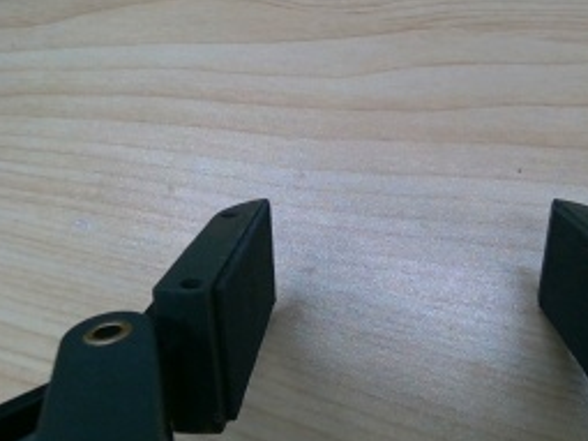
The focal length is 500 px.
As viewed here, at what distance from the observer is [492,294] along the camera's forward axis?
0.10m

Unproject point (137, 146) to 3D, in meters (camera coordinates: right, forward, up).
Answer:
(-0.041, 0.141, 0.020)

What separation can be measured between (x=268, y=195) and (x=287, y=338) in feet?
0.12

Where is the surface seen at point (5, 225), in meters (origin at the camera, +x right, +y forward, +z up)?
(-0.070, 0.135, -0.001)

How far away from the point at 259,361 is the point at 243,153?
0.06 metres

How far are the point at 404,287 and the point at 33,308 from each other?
0.273 ft

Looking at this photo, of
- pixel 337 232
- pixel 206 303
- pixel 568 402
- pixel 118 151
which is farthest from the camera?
pixel 118 151

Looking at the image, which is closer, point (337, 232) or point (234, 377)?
point (234, 377)

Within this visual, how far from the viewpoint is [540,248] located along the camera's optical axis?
0.350 ft

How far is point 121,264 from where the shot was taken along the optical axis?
123 millimetres

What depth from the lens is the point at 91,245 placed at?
0.13 m

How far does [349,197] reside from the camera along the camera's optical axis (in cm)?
12.2

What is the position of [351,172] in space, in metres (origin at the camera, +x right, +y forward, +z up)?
(0.015, 0.125, 0.012)

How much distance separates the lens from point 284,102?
5.52 inches

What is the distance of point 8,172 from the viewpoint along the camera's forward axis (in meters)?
0.14

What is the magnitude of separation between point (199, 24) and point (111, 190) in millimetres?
63

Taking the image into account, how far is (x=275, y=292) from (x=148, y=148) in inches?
2.19

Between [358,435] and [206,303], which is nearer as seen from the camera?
[206,303]

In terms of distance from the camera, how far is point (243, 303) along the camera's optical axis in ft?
0.26

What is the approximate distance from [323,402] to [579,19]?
5.14 inches

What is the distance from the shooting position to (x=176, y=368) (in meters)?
0.07

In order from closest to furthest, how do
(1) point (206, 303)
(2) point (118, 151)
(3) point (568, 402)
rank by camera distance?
1. (1) point (206, 303)
2. (3) point (568, 402)
3. (2) point (118, 151)

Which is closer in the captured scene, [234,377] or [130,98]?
[234,377]
